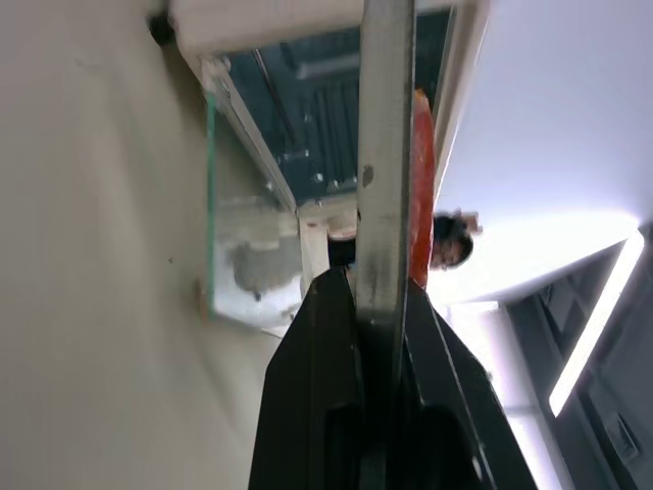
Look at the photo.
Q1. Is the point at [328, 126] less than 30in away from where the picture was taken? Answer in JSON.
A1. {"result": true}

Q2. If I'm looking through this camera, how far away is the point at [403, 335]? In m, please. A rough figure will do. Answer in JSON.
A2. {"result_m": 0.07}

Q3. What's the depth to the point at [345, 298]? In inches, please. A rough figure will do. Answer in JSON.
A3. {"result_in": 3}

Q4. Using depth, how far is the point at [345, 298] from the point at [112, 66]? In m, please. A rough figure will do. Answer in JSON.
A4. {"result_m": 0.17}

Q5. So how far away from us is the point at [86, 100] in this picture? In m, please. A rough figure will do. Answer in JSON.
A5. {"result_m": 0.17}

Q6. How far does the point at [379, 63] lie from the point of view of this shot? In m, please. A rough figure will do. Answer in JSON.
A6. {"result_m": 0.07}

